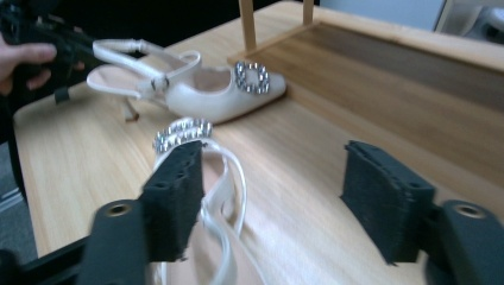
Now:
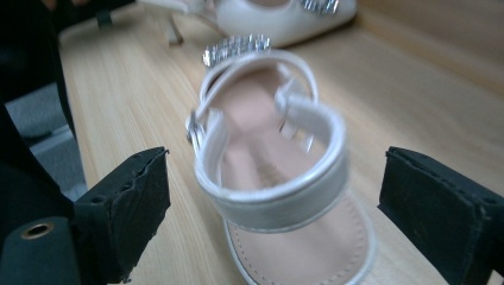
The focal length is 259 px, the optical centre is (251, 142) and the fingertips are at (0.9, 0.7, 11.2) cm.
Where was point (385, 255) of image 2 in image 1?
out of view
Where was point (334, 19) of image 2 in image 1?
[268, 95]
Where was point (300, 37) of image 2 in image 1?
[240, 112]
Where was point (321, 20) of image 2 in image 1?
[257, 98]
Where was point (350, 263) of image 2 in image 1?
out of view
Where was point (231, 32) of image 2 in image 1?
[180, 112]
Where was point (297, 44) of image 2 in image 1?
[239, 117]
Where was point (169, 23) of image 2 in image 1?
[124, 103]
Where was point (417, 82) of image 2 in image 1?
[337, 148]
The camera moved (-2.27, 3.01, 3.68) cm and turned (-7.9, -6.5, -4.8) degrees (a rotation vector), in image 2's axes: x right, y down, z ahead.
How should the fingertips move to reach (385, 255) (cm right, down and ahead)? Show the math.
In image 1: out of view, so can't triangulate
Depth by eye ≈ 14.0 cm
Right of the camera = (x - centre x) · depth / focal length = (385 - 251) · 14.0 / 259 = 7.2 cm
Down from the camera = (y - centre y) · depth / focal length = (255 - 142) · 14.0 / 259 = 6.1 cm
Offset = (right, down, depth) - fingertips = (7.2, 6.1, 14.0) - (0.9, 0.7, 11.2) = (6.3, 5.4, 2.8) cm
Would the fingertips close on that exact spot? no
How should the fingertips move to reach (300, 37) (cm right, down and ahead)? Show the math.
In image 1: (240, 112)
Lens distortion: small
With the camera's turn undone = (240, 112) rotated by (7.9, 6.5, 4.8) degrees = (274, 75)
Shift in y = 75 - 37 = 38 px
Pixels from centre = 75 - 142 = -67 px
Depth = (focal length · move down - pixels from centre · move ahead) / shift = (259 · 3.01 - (-67) · 3.68) / 38 = (779.59 - (-246.56)) / 38 = 1026.15 / 38 = 27.0 cm
Right of the camera = (x - centre x) · depth / focal length = (300 - 251) · 27.0 / 259 = 5.1 cm
Down from the camera = (y - centre y) · depth / focal length = (37 - 142) · 27.0 / 259 = -10.9 cm
Offset = (right, down, depth) - fingertips = (5.1, -10.9, 27.0) - (0.9, 0.7, 11.2) = (4.2, -11.6, 15.8) cm
Would the fingertips close on that exact spot? no
